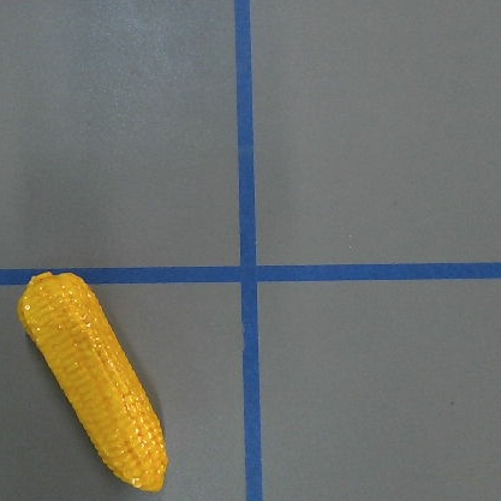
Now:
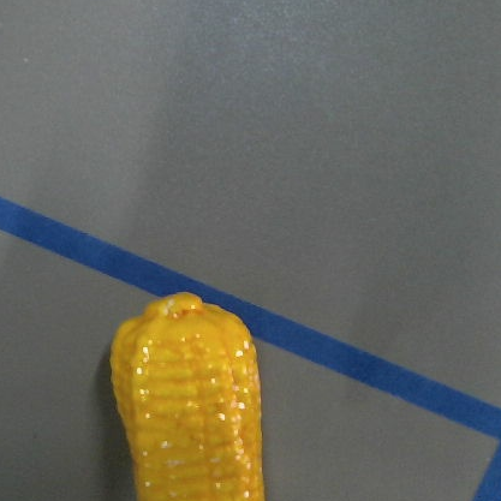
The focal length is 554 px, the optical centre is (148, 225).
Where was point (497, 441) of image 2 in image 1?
[240, 283]
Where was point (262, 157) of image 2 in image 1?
[62, 196]
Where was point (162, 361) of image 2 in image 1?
[34, 303]
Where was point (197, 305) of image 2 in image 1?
[48, 274]
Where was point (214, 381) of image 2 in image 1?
[60, 301]
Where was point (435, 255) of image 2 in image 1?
[165, 205]
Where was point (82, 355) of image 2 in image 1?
[15, 330]
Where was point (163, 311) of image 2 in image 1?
[30, 283]
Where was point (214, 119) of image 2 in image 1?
[31, 188]
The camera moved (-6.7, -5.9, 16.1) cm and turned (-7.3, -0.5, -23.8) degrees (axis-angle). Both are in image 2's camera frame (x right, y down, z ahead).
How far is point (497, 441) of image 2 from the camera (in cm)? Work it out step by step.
Match in image 1: (240, 283)
Lens distortion: small
Without the rotation = (240, 283) rotated by (7.3, 0.5, 23.8) degrees = (227, 247)
Disparity in x = 227 - 497 = -270 px
Pixels from centre = 227 - 148 = 79 px
Depth = (focal length * move right - pixels from centre * move ahead) / disparity = (554 * (-6.7) - 79 * 16.1) / (-270) = (-3711.8 - 1271.9) / (-270) = -4983.7 / (-270) = 18.5 cm
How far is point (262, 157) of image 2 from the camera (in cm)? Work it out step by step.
Match in image 1: (62, 196)
Lens distortion: small
Without the rotation = (62, 196) rotated by (7.3, 0.5, 23.8) degrees = (99, 94)
Disparity in x = 99 - 262 = -163 px
Pixels from centre = 99 - 148 = -49 px
Depth = (focal length * move right - pixels from centre * move ahead) / disparity = (554 * (-6.7) - (-49) * 16.1) / (-163) = (-3711.8 - (-788.9)) / (-163) = -2922.9 / (-163) = 17.9 cm
